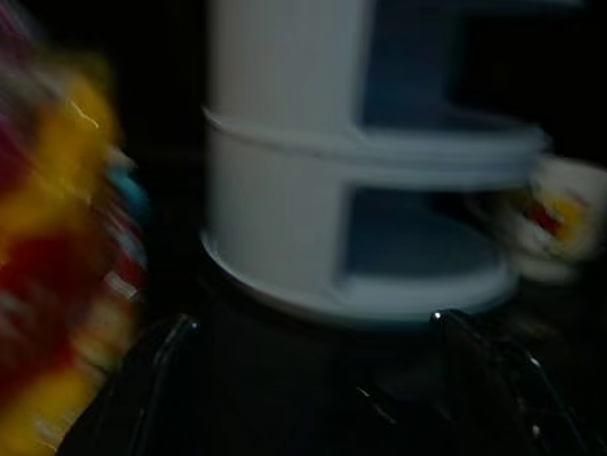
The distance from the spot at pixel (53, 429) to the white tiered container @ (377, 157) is 21.5 cm.
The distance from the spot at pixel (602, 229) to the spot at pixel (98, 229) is 37.7 cm.
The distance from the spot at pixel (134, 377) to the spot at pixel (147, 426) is 1.1 cm.
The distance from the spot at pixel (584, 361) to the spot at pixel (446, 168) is 16.3 cm.
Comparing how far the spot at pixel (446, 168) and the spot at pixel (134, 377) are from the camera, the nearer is the spot at pixel (134, 377).
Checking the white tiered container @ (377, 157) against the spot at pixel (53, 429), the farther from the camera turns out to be the white tiered container @ (377, 157).
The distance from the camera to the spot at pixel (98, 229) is 22.9 cm.
